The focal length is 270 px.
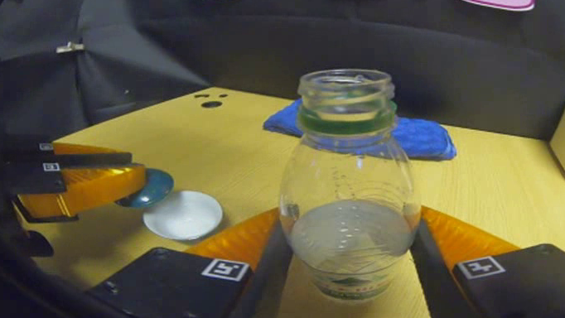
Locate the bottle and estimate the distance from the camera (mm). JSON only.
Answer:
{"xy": [348, 198], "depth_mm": 95}

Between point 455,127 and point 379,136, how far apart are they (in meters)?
0.50

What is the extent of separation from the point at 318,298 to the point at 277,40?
52.1cm

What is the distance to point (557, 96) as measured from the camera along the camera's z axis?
0.28m

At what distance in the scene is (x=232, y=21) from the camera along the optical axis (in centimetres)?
51.4

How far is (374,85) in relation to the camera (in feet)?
0.26

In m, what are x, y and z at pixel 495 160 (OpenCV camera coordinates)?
(0.360, 0.020, 0.345)

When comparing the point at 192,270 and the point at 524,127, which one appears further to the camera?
the point at 524,127

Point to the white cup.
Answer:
(183, 215)

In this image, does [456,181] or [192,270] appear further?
[456,181]

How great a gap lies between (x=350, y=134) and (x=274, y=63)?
523 millimetres

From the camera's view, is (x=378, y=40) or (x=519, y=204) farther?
(x=378, y=40)

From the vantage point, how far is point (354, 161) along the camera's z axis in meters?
0.09

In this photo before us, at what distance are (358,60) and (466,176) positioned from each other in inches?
12.35

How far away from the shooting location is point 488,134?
424 millimetres

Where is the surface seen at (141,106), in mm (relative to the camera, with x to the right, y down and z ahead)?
(-431, -149, 695)

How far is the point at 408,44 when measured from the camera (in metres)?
0.38

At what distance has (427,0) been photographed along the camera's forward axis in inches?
12.07

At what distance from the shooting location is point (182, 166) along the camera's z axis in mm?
367
